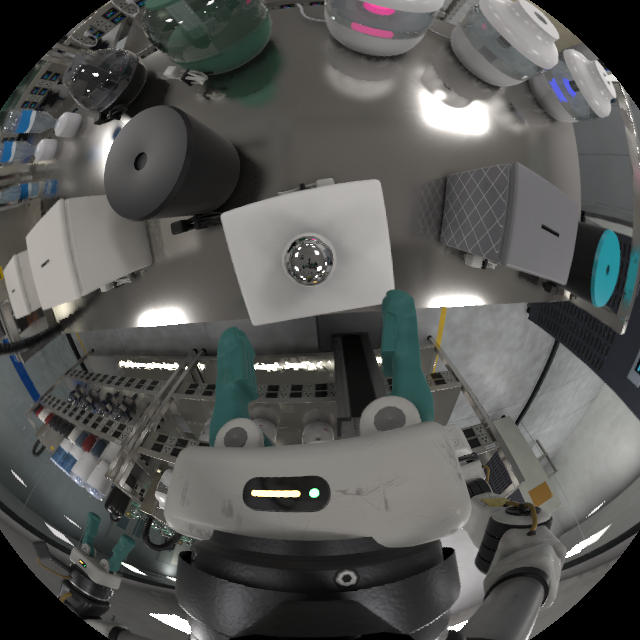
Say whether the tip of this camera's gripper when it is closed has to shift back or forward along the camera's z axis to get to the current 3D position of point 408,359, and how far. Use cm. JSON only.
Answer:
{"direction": "back", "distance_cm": 4.4}

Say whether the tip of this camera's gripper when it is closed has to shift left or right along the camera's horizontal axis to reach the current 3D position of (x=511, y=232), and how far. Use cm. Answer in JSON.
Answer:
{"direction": "right", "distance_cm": 22.8}

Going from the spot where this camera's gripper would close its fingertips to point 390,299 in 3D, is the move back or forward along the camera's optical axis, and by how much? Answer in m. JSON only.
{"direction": "back", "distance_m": 0.020}

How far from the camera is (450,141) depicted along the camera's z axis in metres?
0.290

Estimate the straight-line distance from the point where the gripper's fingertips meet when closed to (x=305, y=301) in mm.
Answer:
129

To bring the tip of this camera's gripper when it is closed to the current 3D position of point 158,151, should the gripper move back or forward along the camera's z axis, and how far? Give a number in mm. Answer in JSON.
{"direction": "forward", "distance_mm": 44}

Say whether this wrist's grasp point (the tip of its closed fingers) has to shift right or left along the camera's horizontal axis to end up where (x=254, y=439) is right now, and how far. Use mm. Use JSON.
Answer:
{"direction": "left", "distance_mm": 17}

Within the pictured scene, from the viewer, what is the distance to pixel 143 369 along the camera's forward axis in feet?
5.583

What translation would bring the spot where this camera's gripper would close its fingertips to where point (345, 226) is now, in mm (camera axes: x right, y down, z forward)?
(29, -95, 91)

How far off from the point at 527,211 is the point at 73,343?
3956 millimetres

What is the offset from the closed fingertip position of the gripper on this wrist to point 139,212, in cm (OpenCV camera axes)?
(-21.3, -13.1, 7.3)

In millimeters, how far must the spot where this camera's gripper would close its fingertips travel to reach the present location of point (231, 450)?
82

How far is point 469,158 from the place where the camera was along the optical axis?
0.983 feet

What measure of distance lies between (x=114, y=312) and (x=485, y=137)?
0.974 m

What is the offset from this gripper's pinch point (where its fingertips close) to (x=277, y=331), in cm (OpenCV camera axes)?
(-30.9, 8.2, 155.0)

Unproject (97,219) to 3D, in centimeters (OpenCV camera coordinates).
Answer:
(-36.9, -16.7, 22.8)

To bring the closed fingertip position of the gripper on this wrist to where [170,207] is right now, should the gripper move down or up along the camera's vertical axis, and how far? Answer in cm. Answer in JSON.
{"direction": "up", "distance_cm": 13.7}

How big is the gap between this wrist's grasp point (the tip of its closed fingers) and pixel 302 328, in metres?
1.542

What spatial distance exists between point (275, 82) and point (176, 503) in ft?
1.706

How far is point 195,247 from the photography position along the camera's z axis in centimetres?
38.9
